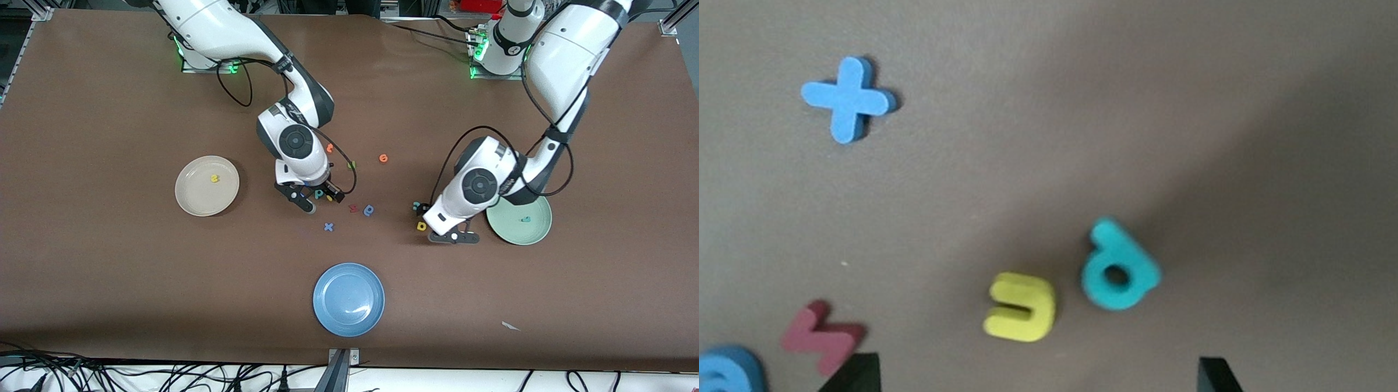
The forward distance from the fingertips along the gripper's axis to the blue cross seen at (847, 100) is 3 cm.
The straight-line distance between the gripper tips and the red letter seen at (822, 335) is 10 cm.
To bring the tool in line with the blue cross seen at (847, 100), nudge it left.
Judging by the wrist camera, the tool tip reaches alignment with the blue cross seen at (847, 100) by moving up.
